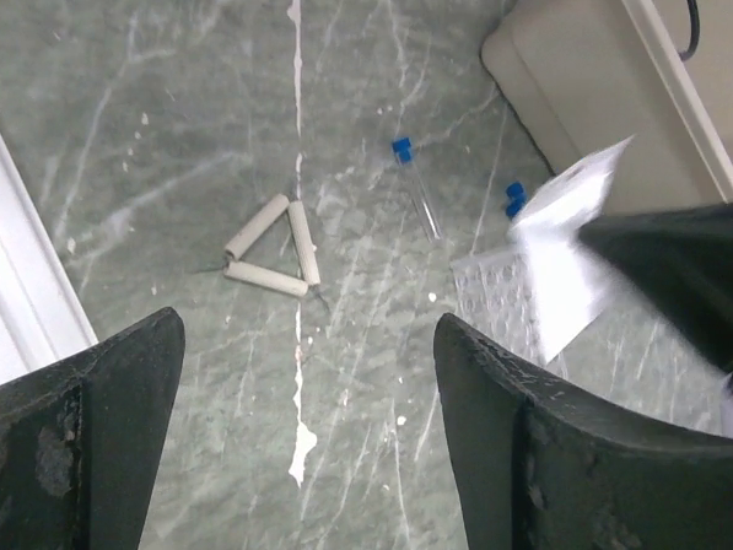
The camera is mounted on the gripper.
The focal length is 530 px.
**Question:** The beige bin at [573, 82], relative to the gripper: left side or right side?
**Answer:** right

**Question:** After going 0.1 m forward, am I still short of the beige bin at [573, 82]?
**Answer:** yes

